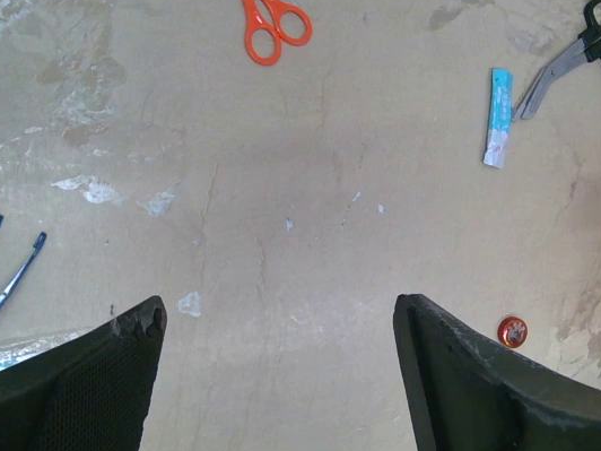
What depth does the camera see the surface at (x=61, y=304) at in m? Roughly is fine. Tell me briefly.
Relative to the camera, the surface at (x=61, y=304) sits at a depth of 0.30 m.
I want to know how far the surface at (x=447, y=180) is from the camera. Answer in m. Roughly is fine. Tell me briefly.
Along the camera's viewing axis, the surface at (x=447, y=180) is 0.38 m out.
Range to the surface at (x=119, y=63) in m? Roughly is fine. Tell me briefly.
In this image, the depth of the surface at (x=119, y=63) is roughly 0.30 m.
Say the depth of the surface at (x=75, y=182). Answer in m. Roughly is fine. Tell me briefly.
The z-distance from the camera to the surface at (x=75, y=182) is 0.30 m.
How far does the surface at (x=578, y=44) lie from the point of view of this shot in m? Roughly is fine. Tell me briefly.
The surface at (x=578, y=44) lies at roughly 0.40 m from the camera.
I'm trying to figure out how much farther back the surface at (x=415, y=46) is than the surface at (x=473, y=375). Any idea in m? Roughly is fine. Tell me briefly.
The difference in camera distance, the surface at (x=415, y=46) minus the surface at (x=473, y=375), is 0.27 m.
